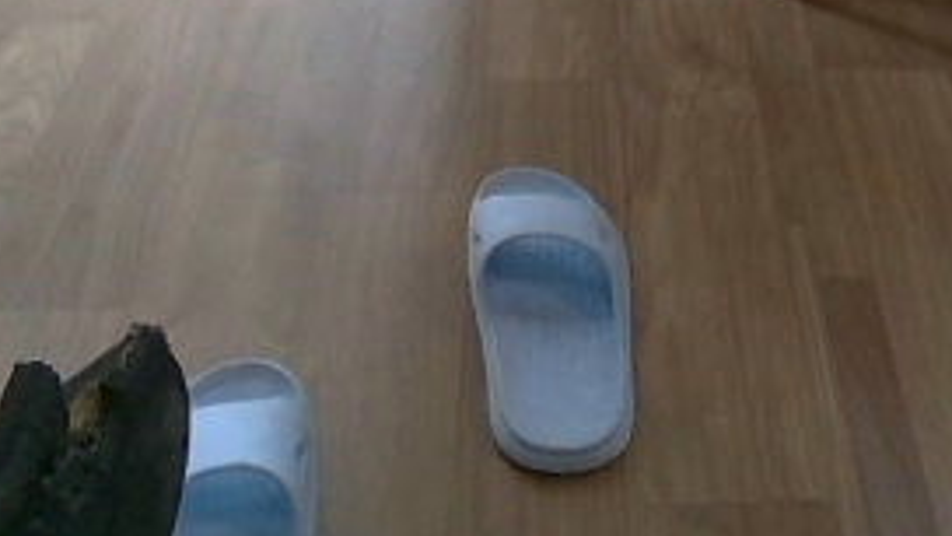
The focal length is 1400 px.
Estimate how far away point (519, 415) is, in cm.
74.2
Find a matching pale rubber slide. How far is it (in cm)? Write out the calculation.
Pixel: (551, 271)
Edges: (478, 322), (629, 317)
Span in pixels = sqrt((629 - 478)^2 + (322 - 317)^2) = 151 px
True span: about 8.5 cm
Depth = focal length * true span / span in pixels = 1400 * 8.5 / 151 = 78.8 cm
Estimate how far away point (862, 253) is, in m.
0.870
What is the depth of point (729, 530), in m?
0.703
